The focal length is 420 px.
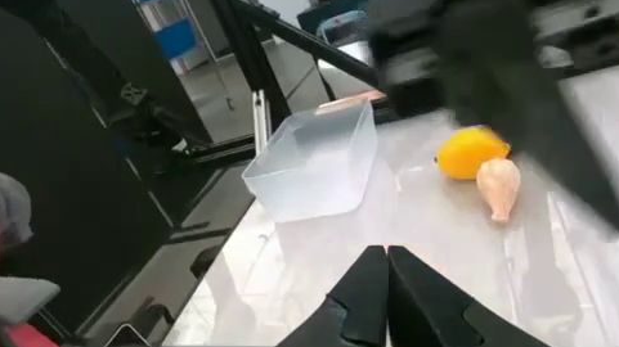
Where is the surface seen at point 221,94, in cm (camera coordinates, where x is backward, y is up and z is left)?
(-435.5, 80.0, 87.6)

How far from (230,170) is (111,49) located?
1.116m

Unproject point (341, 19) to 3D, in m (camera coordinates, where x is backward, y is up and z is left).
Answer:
(-2.513, 0.920, -0.198)

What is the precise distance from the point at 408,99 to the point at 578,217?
0.739ft

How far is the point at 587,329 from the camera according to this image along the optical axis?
23.1 cm

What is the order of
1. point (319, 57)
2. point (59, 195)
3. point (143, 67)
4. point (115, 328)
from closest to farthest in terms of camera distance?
point (115, 328)
point (319, 57)
point (59, 195)
point (143, 67)

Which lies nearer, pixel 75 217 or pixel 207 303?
pixel 207 303

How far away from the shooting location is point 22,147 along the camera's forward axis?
78.47 inches

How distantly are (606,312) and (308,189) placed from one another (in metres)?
0.286

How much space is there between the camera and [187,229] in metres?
2.604

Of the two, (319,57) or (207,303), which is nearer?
(207,303)

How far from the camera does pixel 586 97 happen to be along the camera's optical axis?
46.3cm

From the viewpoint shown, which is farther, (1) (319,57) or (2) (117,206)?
(2) (117,206)

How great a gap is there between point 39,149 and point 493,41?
232.8 cm

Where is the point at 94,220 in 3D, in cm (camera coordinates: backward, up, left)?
(-221.6, -24.2, 109.0)

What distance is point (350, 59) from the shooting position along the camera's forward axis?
609 mm

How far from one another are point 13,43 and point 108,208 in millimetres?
876

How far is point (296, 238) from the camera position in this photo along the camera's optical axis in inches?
17.40

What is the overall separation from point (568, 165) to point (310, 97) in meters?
3.219

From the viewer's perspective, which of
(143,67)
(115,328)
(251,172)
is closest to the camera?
(115,328)

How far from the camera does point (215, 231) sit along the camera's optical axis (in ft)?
8.007

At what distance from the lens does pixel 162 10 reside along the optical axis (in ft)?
11.847

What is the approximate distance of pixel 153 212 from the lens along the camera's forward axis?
254.3 centimetres
